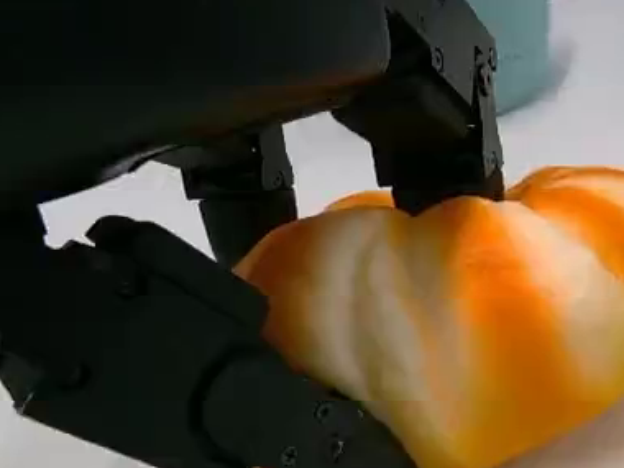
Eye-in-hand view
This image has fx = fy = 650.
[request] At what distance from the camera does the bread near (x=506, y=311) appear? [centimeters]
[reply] Somewhere near 11.5 cm.
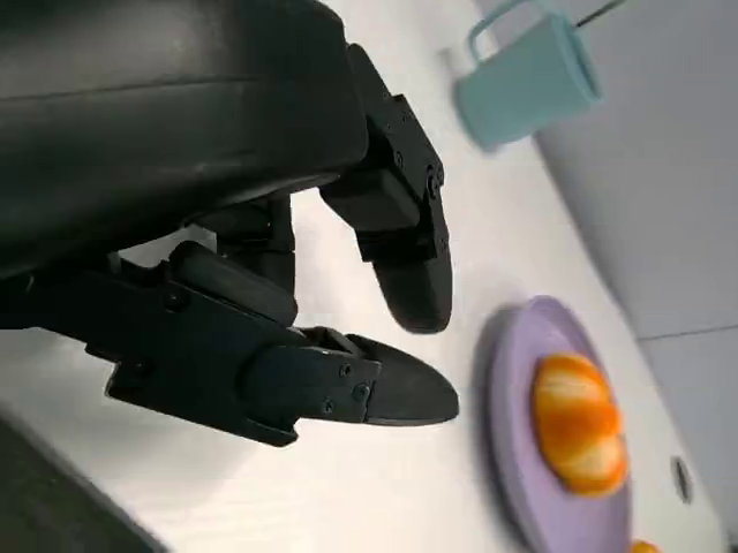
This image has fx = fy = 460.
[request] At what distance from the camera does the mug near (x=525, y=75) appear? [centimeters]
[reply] Somewhere near 33.1 cm.
